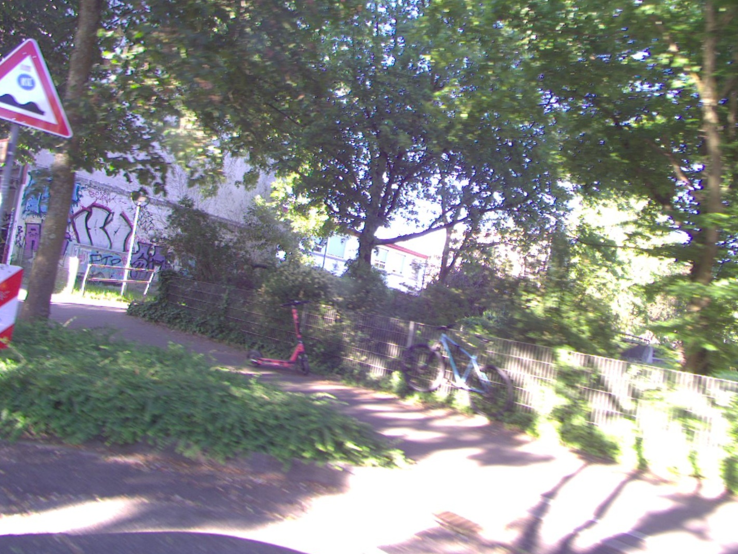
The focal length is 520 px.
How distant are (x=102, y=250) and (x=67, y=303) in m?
7.17

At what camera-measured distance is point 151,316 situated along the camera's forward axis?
13120mm

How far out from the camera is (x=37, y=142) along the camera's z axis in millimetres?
8132

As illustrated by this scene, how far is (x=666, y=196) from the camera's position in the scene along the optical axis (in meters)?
9.04

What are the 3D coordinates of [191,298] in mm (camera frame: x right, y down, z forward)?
(-4427, 538, 13231)

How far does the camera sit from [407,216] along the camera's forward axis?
1689 cm

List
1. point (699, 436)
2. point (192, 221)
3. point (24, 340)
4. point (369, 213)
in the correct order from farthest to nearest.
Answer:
point (369, 213)
point (192, 221)
point (699, 436)
point (24, 340)

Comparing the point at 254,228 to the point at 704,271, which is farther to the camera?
the point at 254,228

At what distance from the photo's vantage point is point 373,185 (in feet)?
56.6

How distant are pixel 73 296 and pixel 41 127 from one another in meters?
12.9

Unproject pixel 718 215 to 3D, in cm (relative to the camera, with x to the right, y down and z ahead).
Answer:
(489, -83, 694)

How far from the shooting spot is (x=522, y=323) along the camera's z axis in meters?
7.63

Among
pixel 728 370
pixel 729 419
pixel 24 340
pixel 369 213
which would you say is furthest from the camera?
pixel 369 213

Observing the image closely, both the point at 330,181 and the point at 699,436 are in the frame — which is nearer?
the point at 699,436

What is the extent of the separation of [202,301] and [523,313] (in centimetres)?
876

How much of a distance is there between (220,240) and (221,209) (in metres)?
13.7

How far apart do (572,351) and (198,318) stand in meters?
8.79

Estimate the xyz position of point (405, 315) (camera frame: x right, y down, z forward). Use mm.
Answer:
(719, 708, 9894)

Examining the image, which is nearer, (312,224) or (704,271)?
(704,271)

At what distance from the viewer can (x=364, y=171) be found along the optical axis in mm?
15602

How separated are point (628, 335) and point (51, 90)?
8.50 meters

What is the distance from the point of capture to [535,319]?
7.43m

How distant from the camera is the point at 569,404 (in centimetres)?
644
